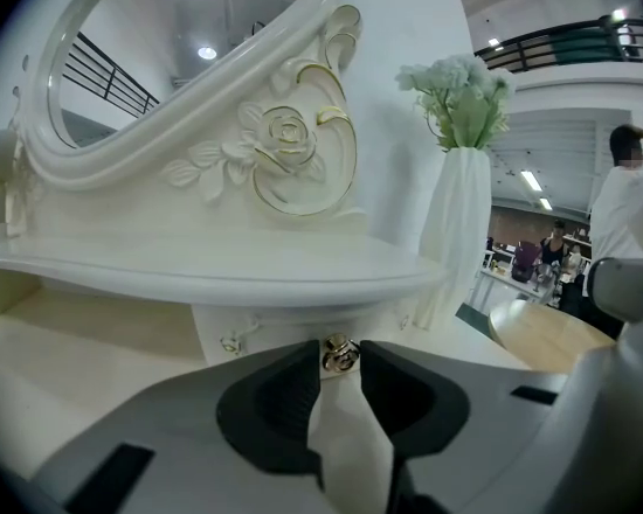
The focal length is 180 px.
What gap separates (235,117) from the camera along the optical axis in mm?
144

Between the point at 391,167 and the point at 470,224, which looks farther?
the point at 391,167

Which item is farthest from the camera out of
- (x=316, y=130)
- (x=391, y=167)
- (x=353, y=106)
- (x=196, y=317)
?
(x=391, y=167)

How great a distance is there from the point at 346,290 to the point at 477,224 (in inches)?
6.00

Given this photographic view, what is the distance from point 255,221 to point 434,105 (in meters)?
0.251

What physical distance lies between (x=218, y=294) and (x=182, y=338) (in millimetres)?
133

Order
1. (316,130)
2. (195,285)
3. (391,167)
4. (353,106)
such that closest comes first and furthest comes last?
(195,285), (316,130), (353,106), (391,167)

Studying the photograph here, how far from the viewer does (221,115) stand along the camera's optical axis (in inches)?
5.41

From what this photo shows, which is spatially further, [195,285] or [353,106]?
[353,106]

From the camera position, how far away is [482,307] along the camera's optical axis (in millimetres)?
1921

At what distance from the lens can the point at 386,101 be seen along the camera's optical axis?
0.209 m

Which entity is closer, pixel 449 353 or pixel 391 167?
pixel 449 353

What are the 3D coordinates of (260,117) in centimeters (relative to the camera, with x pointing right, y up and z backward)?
(-6.5, 14.0, -14.7)

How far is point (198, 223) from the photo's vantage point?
0.555 ft

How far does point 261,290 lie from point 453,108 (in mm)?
253

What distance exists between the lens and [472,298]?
2054 mm

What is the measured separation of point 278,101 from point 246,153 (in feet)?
0.223

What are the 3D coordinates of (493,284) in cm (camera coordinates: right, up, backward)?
(231.8, -39.2, -174.5)

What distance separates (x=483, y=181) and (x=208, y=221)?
0.287 metres

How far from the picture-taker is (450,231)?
0.145 metres

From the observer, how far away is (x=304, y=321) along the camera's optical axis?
102 millimetres

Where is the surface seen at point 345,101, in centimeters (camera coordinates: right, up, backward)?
(2.4, 18.3, -16.4)

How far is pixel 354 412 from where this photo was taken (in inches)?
4.02
